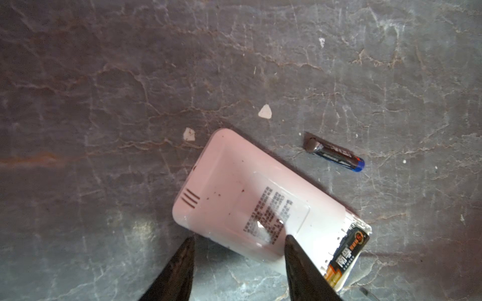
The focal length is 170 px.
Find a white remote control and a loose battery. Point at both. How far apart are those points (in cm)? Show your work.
White remote control: pixel (247, 188), depth ≈ 9.1 cm
Loose battery: pixel (335, 155), depth ≈ 11.0 cm
Gap in the image plane ≈ 6.0 cm
Depth gap = 11.0 - 9.1 = 1.9 cm
Straight-line distance = √(gap in the image plane² + depth gap²) = √(6.0² + 1.9²) = 6.3 cm
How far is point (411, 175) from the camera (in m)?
0.141
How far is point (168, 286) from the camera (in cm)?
6.3
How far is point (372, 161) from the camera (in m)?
0.130
